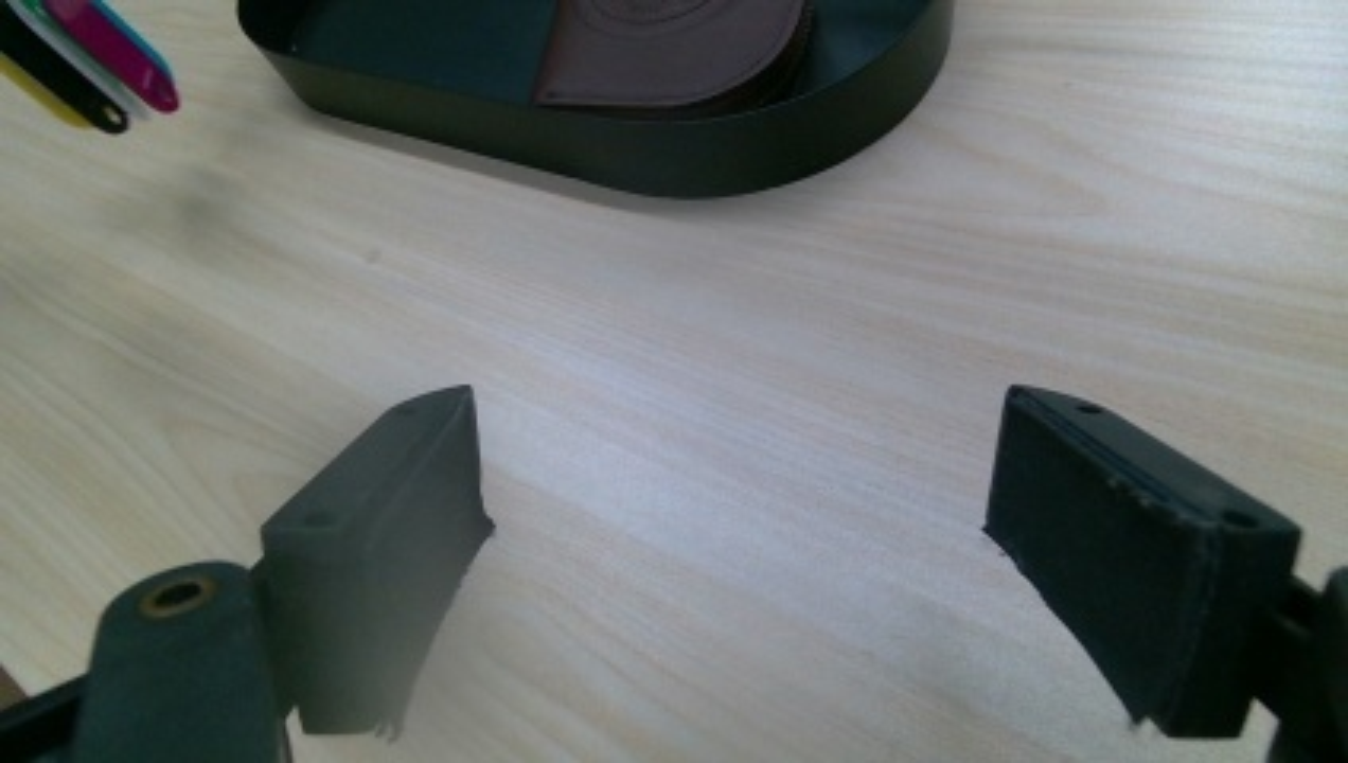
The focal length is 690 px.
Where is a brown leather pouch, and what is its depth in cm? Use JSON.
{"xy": [656, 58], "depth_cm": 20.5}
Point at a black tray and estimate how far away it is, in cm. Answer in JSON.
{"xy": [427, 46], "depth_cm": 28.9}
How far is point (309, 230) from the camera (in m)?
0.248
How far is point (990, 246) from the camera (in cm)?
18.3
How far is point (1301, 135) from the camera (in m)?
0.178
